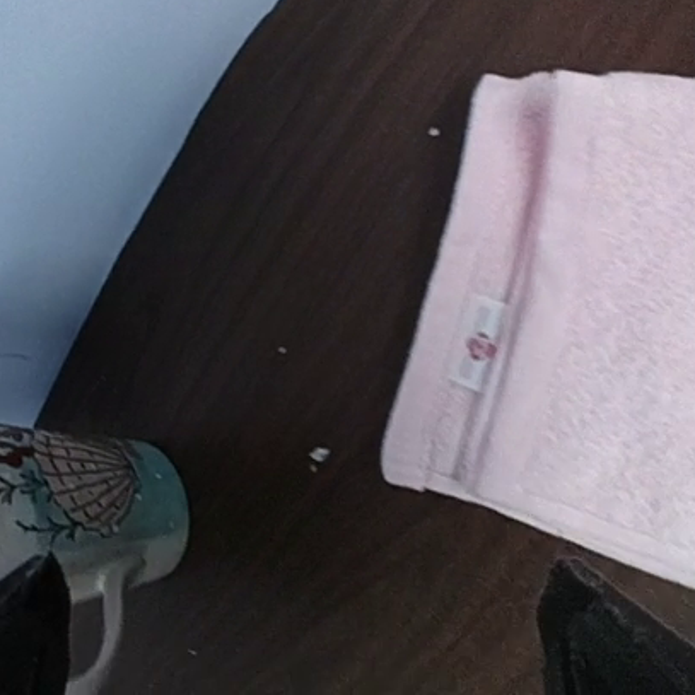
Between the pink towel at column 615, row 386 and the image centre, which has the smaller pixel x-coordinate, the object or the centre?
A. the centre
B. the object
A. the centre
Which edge of the photo, right or left, is the pink towel at column 615, row 386 nearer to?
A. right
B. left
A. right
